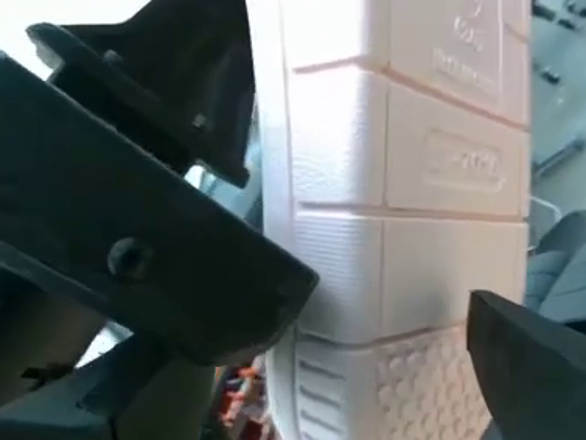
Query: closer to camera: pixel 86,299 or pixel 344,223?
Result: Pixel 86,299.
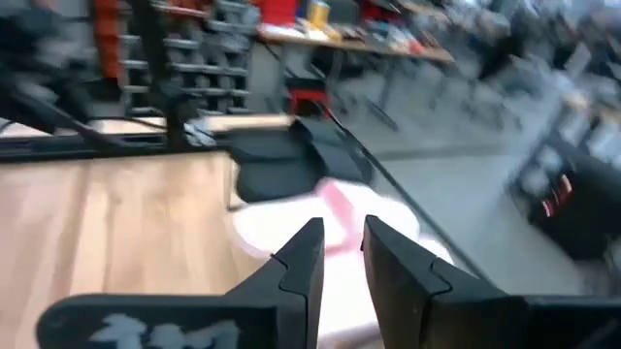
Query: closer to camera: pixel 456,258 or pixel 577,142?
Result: Pixel 456,258.
